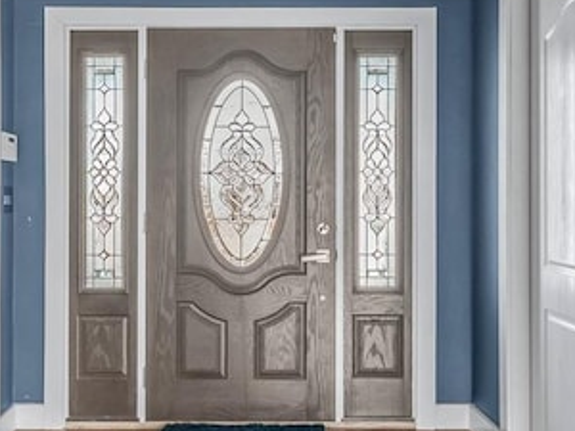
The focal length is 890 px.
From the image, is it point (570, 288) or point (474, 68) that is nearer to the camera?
point (570, 288)

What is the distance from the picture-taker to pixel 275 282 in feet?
14.4

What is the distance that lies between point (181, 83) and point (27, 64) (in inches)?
29.7

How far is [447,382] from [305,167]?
4.12ft

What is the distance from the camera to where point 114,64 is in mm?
4351

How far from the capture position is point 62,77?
430 cm

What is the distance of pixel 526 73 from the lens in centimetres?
372

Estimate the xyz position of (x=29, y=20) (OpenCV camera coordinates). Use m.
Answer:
(-1.26, -0.95, 4.27)

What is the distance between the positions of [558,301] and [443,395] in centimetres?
122

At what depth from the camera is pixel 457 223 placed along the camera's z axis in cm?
438

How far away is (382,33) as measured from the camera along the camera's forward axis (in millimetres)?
4412

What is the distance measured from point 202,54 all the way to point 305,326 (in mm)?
1429

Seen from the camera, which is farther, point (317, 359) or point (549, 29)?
point (317, 359)

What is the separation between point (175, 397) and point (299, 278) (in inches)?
33.5

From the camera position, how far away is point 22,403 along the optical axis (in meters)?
4.28

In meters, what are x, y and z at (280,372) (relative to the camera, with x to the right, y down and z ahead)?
(-0.04, 0.78, 4.40)

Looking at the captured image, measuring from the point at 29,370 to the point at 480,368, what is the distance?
2.16 meters

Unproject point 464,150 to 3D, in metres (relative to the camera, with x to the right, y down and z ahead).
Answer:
(0.85, -0.32, 4.37)

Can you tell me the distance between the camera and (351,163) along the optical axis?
4.40m

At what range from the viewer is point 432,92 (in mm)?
4364
